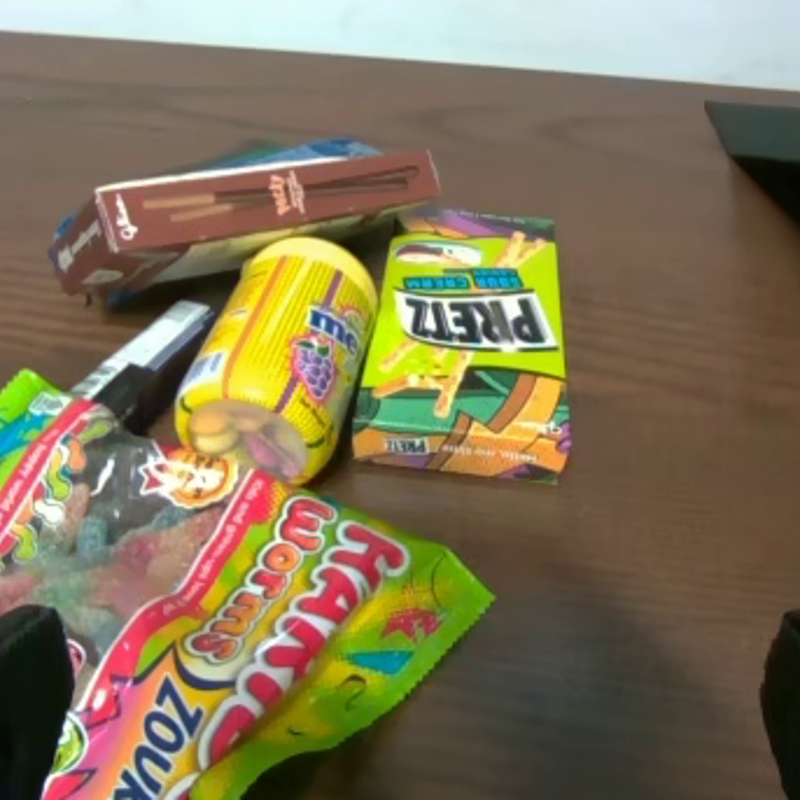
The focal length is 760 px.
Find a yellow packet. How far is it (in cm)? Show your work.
Pixel: (278, 351)
Endpoints: (212, 329), (356, 377)
Size in the image = √((356 − 212)² + (377 − 329)²) = 152 px
True size ≈ 5.2 cm
Depth = focal length × true size / size in the image = 760 × 5.2 / 152 = 26.0 cm
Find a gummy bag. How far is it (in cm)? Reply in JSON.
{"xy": [127, 591], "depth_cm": 22.2}
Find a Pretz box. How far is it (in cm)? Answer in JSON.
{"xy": [474, 346], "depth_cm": 30.0}
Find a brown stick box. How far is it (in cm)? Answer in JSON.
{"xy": [271, 204], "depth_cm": 28.8}
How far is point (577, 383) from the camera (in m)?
0.33
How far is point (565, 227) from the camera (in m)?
0.41
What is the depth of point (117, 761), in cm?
18.4
